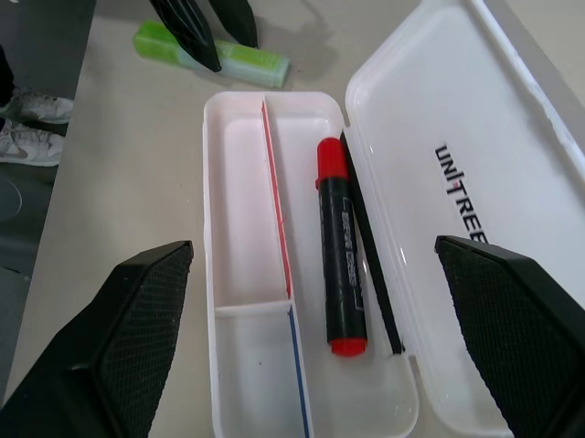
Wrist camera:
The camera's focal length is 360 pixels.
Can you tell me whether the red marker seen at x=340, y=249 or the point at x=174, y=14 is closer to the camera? the red marker seen at x=340, y=249
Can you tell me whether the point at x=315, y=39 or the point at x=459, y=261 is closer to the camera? the point at x=459, y=261
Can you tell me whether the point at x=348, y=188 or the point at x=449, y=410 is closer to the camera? the point at x=449, y=410
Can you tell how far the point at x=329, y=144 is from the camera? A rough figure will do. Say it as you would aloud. twenty-two centimetres
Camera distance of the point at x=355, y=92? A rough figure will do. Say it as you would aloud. twenty-three centimetres
